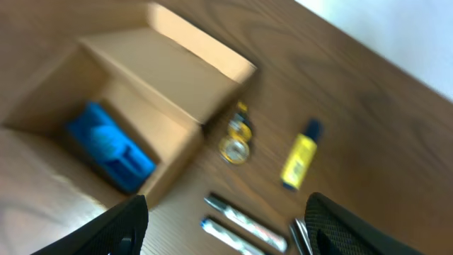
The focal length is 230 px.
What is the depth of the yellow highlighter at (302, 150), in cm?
36.2
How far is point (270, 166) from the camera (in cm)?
36.1
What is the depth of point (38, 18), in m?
0.404
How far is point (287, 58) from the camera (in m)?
0.405
